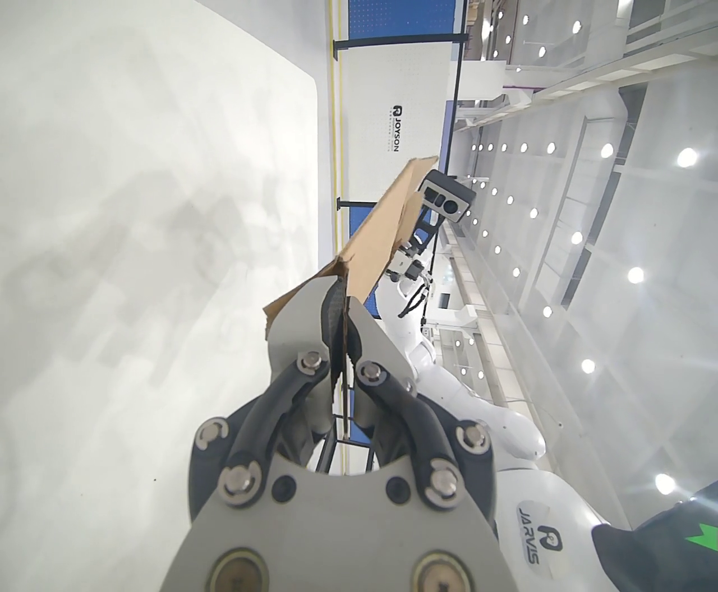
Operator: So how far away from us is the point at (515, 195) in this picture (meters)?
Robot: 5.461
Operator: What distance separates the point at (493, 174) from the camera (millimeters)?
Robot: 6162
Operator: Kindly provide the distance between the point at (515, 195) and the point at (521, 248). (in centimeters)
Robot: 119.5
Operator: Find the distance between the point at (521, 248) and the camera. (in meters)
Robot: 5.211
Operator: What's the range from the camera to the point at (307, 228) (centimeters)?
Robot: 61.1
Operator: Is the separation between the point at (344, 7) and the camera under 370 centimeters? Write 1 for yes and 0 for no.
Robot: 1
